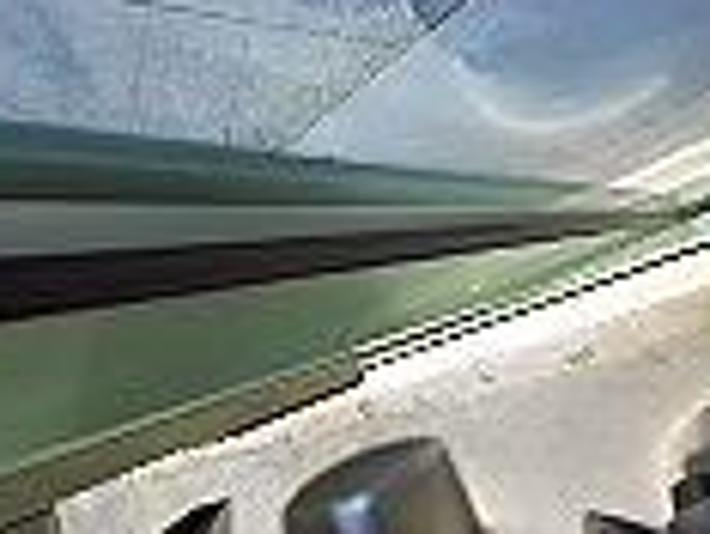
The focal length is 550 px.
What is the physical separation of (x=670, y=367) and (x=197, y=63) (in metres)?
1.111

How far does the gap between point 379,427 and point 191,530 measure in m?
1.298

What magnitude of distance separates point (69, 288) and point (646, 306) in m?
1.018

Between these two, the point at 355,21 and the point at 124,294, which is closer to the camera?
the point at 124,294

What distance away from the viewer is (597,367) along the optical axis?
103.4cm

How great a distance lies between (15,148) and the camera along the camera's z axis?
0.143m

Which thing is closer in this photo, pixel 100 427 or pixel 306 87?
pixel 100 427

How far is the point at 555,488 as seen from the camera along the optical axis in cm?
110.7

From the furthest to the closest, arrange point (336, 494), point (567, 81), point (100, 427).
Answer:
point (567, 81), point (100, 427), point (336, 494)

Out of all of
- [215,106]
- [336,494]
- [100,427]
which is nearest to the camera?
[336,494]

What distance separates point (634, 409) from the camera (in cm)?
100.0

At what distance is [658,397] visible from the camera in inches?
38.27

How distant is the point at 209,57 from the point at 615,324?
97.8 cm

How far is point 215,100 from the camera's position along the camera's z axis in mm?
1217

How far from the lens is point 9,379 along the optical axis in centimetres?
14.7

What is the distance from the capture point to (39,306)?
0.132 meters

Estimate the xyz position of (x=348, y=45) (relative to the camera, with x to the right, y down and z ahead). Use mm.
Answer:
(-12, -410, 1020)

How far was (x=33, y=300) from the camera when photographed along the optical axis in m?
0.130

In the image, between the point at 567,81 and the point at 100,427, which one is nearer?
the point at 100,427

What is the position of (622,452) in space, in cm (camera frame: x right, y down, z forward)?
(48.7, 33.9, 101.8)

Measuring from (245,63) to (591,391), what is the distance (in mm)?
944

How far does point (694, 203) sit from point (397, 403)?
81.3 centimetres

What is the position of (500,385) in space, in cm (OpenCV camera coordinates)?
(30.5, 25.0, 116.4)
